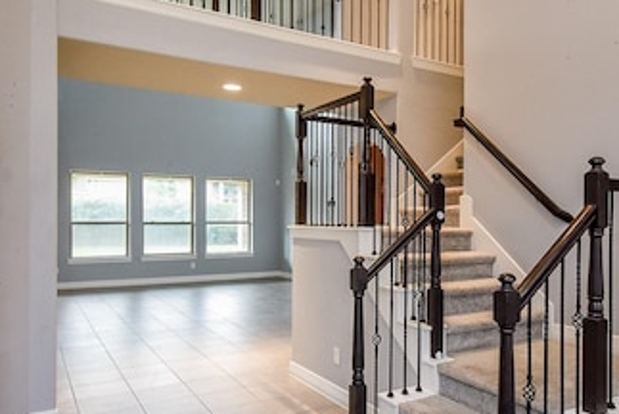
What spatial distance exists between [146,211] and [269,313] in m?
4.59

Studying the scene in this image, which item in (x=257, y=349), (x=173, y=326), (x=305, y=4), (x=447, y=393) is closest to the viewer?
(x=447, y=393)

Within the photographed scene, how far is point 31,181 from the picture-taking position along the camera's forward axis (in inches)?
156

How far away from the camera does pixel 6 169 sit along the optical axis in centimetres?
385

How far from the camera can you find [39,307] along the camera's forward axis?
3.95m

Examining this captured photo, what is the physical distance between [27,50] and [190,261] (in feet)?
27.4

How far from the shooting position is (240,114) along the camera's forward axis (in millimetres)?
12437

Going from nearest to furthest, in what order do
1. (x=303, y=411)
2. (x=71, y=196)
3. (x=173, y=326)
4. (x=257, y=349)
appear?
(x=303, y=411), (x=257, y=349), (x=173, y=326), (x=71, y=196)

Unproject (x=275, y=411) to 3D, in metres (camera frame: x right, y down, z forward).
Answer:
(-0.23, 1.50, 4.06)

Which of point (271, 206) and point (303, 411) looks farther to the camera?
point (271, 206)

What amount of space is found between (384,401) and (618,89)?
2321mm

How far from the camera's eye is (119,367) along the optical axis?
18.2 ft

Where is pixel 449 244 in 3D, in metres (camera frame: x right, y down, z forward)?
(1.11, 0.29, 4.14)

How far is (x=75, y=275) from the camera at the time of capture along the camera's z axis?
11.2 meters

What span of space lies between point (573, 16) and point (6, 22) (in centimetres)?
365

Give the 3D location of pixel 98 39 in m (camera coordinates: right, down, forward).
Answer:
(-1.51, -1.24, 4.42)

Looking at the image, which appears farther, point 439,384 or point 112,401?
point 112,401

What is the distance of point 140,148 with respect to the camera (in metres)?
11.6

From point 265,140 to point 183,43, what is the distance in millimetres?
7983

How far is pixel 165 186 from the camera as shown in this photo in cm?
1195

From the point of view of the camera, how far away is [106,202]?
11.5 meters

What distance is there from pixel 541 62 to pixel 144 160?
30.7 ft

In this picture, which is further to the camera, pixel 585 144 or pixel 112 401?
pixel 112 401
